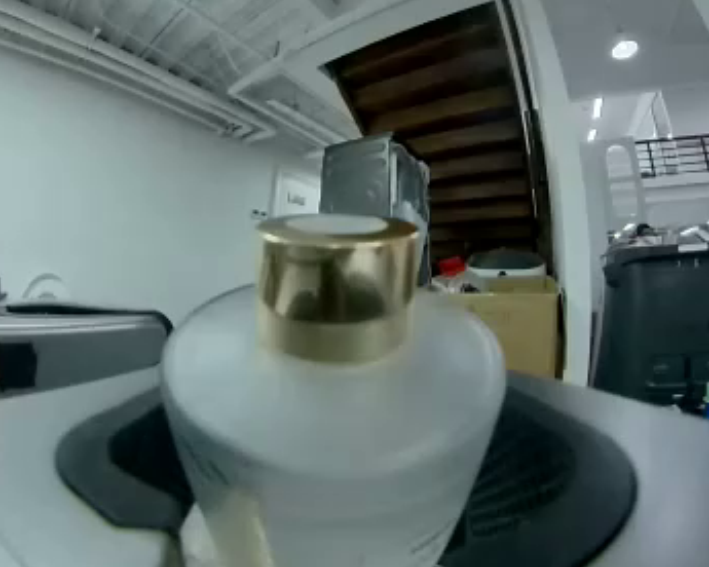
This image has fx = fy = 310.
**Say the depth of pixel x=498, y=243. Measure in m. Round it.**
Roughly 2.94 m

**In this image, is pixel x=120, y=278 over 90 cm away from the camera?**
Yes

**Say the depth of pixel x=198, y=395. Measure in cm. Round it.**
Roughly 6 cm

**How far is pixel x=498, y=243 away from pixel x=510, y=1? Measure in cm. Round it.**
Roughly 213 cm

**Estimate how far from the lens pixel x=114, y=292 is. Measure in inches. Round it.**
Roughly 82 in

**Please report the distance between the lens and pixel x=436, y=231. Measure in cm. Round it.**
Roughly 326 cm

